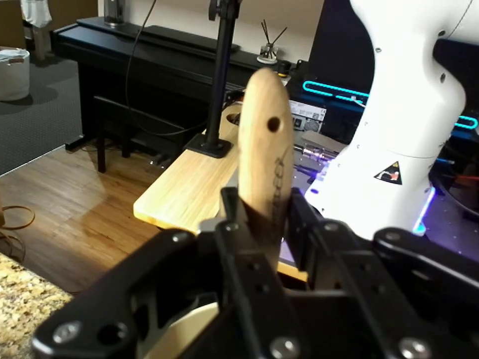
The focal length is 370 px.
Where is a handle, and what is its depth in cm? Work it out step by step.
Position in the image: (265, 177)
Endpoints: (238, 169), (292, 169)
Span in pixels = 292 − 238 = 54 px
Physical span ≈ 2.2 cm
Depth = focal length × physical span / span in pixels = 370 × 2.2 / 54 = 15.1 cm
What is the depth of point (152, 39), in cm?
198.5
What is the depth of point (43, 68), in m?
3.516
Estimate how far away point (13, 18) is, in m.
2.971
